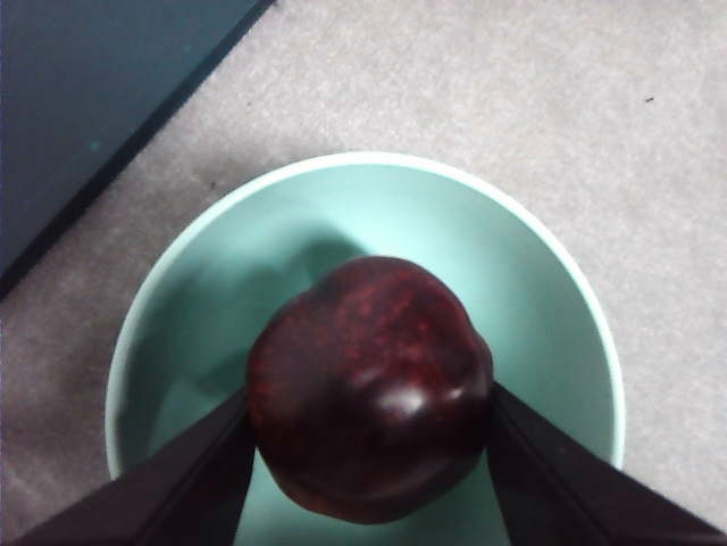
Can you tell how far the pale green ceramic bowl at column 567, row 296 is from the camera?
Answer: Approximately 14 centimeters.
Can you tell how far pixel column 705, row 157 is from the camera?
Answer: Approximately 21 centimeters.
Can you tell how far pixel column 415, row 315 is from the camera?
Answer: Approximately 10 centimeters.
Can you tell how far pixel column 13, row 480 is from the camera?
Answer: Approximately 16 centimeters.
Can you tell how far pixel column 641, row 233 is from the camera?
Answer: Approximately 20 centimeters.
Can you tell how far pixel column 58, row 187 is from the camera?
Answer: Approximately 17 centimeters.
